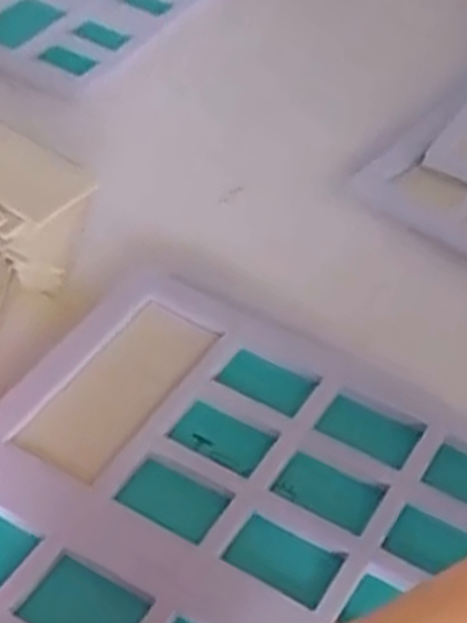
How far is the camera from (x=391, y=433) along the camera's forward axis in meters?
0.558

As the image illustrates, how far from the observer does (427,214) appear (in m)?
0.726

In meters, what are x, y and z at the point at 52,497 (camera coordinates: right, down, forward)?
(-0.091, 0.094, 0.493)

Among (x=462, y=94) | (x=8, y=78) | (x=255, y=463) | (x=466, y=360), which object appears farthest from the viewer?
(x=462, y=94)

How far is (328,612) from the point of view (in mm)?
461

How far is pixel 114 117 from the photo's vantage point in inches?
32.47

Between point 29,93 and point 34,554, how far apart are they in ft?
1.505

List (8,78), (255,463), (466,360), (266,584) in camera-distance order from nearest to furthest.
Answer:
(266,584) < (255,463) < (466,360) < (8,78)

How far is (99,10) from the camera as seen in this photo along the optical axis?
89.7 cm

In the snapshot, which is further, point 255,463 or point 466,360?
point 466,360

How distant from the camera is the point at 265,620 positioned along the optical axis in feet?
1.487

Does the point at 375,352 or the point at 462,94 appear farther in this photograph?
the point at 462,94

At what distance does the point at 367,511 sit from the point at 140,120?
1.441 feet

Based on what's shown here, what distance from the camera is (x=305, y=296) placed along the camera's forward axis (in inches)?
29.14

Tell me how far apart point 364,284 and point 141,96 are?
260 millimetres

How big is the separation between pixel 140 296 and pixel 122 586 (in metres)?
0.202

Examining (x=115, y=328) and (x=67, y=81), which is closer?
(x=115, y=328)

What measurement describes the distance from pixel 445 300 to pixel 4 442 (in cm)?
34.7

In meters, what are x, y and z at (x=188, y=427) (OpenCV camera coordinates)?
(-0.025, 0.064, 0.546)

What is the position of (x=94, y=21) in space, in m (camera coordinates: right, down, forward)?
(-0.120, -0.247, 0.886)

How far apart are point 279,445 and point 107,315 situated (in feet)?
0.455

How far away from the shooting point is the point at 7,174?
64.4 cm

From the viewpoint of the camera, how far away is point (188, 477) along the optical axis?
0.517 metres
